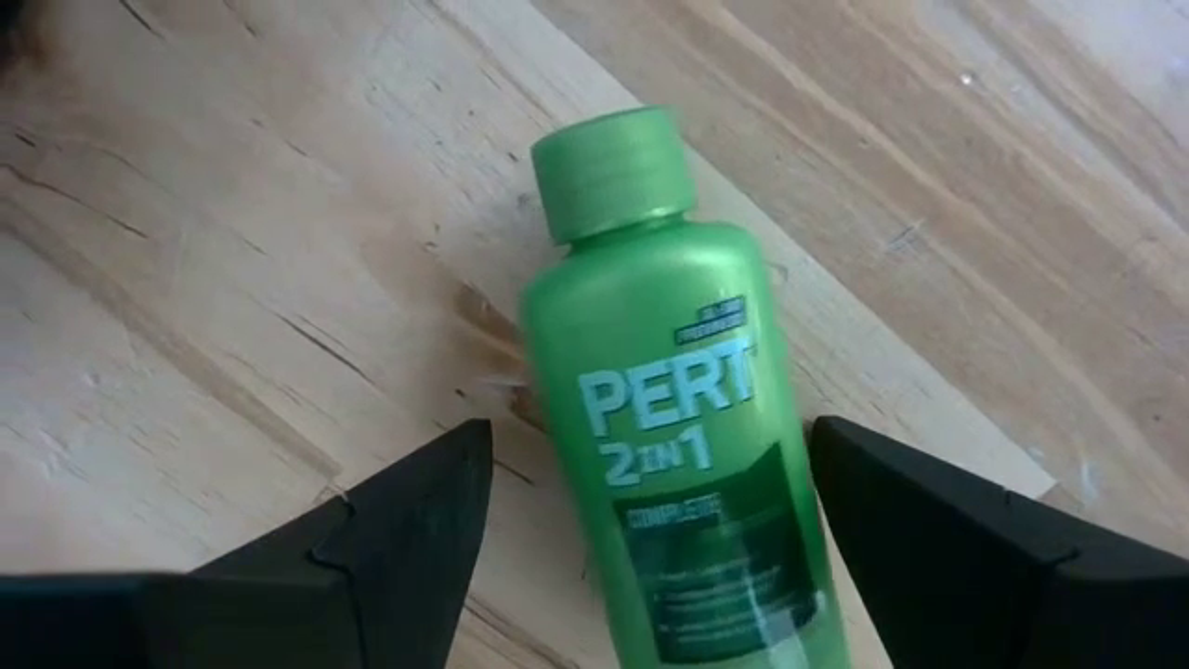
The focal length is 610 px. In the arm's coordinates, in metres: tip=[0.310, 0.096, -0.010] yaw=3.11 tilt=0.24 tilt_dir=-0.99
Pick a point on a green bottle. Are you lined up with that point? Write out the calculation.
Green bottle: at (660, 446)
Going straight down, the gripper lands at: (664, 438)
Error right in the image ~ 0.000 m
Error up in the image ~ 0.007 m
Image right, in the arm's axes = (cos(yaw), sin(yaw)) = (cos(3.11), sin(3.11)) = (-1.000, 0.032)
Image up, in the arm's axes = (-sin(yaw), cos(yaw)) = (-0.032, -1.000)
Move = error right * image right + error up * image up = 0.000 * (-1.000, 0.032) + 0.007 * (-0.032, -1.000) = (0.000, -0.007) m
Goal = tip + move = (0.310, 0.096) + (0.000, -0.007) = (0.310, 0.089) m
Distance to move = sqrt(0.000**2 + (-0.007)**2) = 0.007 m
Lined up (within 0.02 m)? 0.007 < 0.02, so yes
